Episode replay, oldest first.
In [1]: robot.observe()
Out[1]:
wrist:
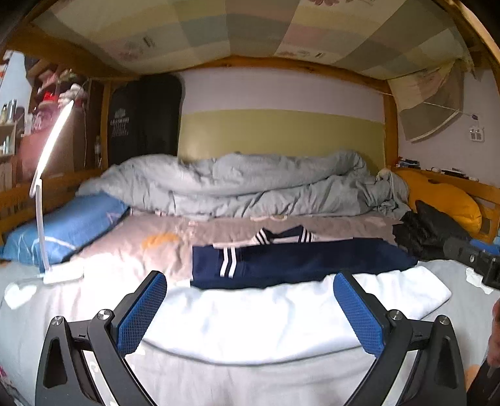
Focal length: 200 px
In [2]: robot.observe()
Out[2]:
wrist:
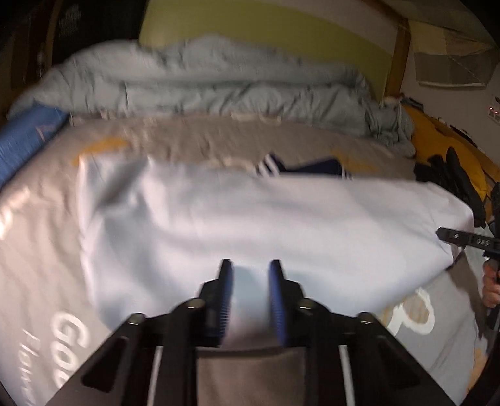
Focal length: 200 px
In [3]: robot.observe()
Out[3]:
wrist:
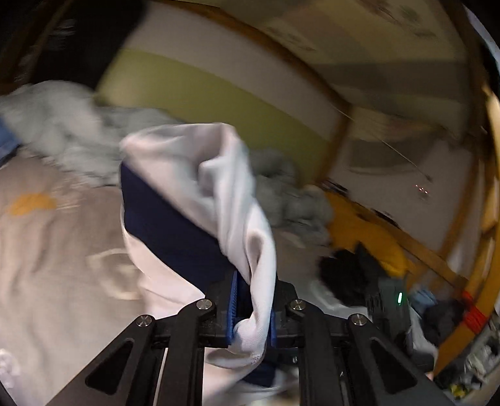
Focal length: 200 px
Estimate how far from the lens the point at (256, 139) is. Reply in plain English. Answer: Roughly 1122 mm.
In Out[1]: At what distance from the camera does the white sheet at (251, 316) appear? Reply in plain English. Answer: I'd say 275 mm.
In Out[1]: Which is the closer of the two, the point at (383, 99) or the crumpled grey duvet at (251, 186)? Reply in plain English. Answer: The crumpled grey duvet at (251, 186) is the nearer one.
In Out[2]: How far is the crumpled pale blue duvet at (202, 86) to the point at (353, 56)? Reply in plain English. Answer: I get 952 mm.
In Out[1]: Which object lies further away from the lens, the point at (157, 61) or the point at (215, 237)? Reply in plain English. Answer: My answer is the point at (157, 61).
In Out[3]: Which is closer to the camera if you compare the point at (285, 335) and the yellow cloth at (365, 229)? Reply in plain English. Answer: The point at (285, 335) sits closer.
